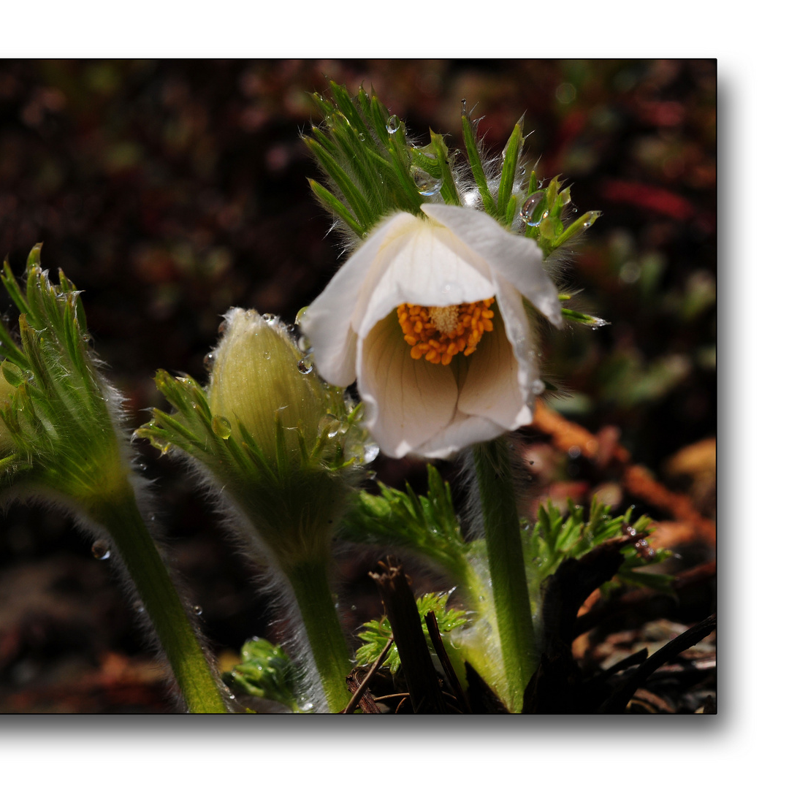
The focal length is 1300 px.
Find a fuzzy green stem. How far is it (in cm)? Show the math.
Position in the image: (507, 563)
Opposite edges: (491, 442), (518, 711)
Size in the image = √((518 - 491)² + (711 - 442)²) = 270 px
Actual size ≈ 4.2 cm
Distance from the camera = focal length · actual size / size in the image = 1300 · 4.2 / 270 = 20.2 cm
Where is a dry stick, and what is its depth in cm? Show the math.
Position in the image: (408, 635)
Opposite edges: (386, 557), (433, 712)
Size in the image = √((433 - 386)² + (712 - 557)²) = 162 px
Actual size ≈ 2.5 cm
Distance from the camera = focal length · actual size / size in the image = 1300 · 2.5 / 162 = 20.1 cm
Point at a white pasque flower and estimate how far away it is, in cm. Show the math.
Position in the image: (434, 329)
Opposite edges: (405, 454), (465, 208)
Size in the image = √((465 - 405)² + (454 - 208)²) = 253 px
Actual size ≈ 3.4 cm
Distance from the camera = focal length · actual size / size in the image = 1300 · 3.4 / 253 = 17.5 cm
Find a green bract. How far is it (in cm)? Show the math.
Position in the image: (44, 399)
Opposite edges: (31, 252), (62, 502)
Size in the image = √((62 - 31)² + (502 - 252)²) = 252 px
Actual size ≈ 4.0 cm
Distance from the camera = focal length · actual size / size in the image = 1300 · 4.0 / 252 = 20.6 cm
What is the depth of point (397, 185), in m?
0.187
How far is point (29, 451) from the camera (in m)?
0.201
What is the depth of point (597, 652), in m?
0.272
